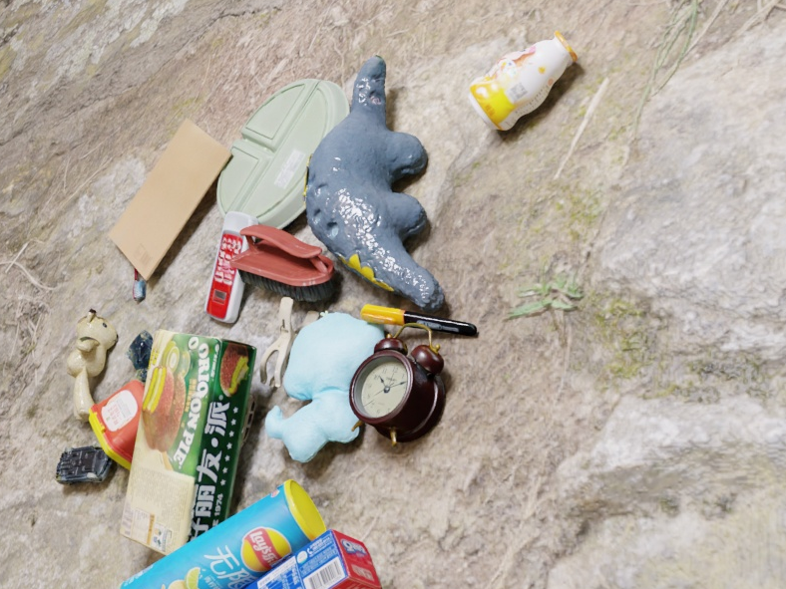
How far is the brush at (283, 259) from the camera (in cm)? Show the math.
Edges: (232, 257), (335, 293)
Real size across the line of sight ≈ 12.5 cm
Size in the image = sqrt((335 - 232)^2 + (293 - 257)^2) = 109 px
Focal length ≈ 920 px
Depth = focal length * real size / size in the image = 920 * 12.5 / 109 = 105.5 cm
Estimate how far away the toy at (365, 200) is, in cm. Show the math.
Edges: (372, 56), (401, 296)
Real size across the line of sight ≈ 26.6 cm
Size in the image = sqrt((401 - 372)^2 + (296 - 56)^2) = 242 px
Depth = focal length * real size / size in the image = 920 * 26.6 / 242 = 101.1 cm
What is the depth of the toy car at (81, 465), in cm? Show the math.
Edges: (56, 467), (114, 464)
Real size across the line of sight ≈ 7.6 cm
Size in the image = sqrt((114 - 56)^2 + (467 - 464)^2) = 58 px
Depth = focal length * real size / size in the image = 920 * 7.6 / 58 = 120.6 cm
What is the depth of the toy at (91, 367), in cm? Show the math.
Edges: (109, 322), (75, 413)
Real size across the line of sight ≈ 13.4 cm
Size in the image = sqrt((109 - 75)^2 + (413 - 322)^2) = 97 px
Depth = focal length * real size / size in the image = 920 * 13.4 / 97 = 127.1 cm
